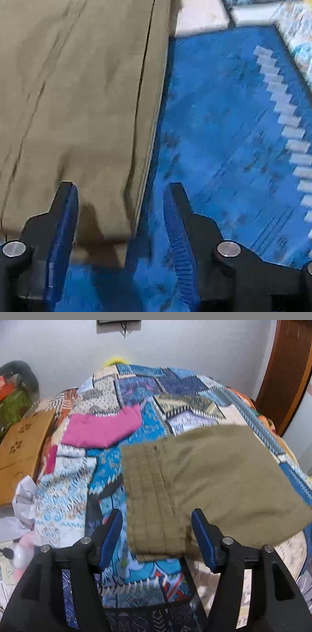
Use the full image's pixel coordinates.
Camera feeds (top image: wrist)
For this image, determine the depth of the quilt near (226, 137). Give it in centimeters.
19.2 cm

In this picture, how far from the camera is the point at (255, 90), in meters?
0.206 m

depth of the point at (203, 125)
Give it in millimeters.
199 mm

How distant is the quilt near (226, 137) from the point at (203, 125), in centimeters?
1.8 cm

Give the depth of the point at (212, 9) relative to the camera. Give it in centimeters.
26.5 cm

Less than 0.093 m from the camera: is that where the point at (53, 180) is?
no

